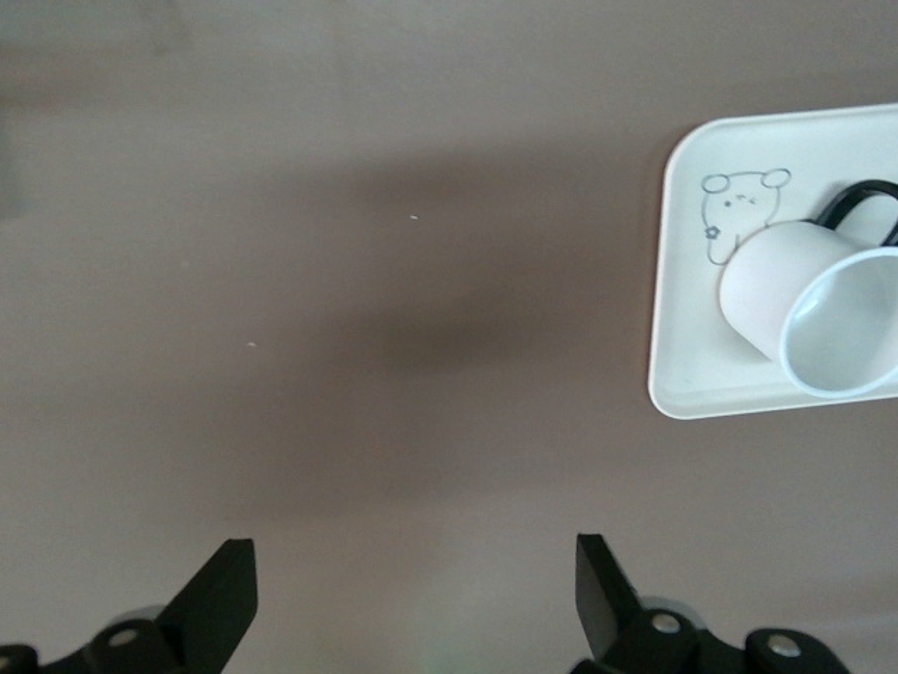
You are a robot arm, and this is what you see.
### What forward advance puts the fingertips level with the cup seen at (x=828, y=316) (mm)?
228

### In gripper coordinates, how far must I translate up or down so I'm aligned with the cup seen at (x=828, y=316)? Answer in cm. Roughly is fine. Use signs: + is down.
-6

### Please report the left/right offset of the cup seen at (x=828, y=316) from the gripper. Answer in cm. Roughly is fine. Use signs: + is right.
+28

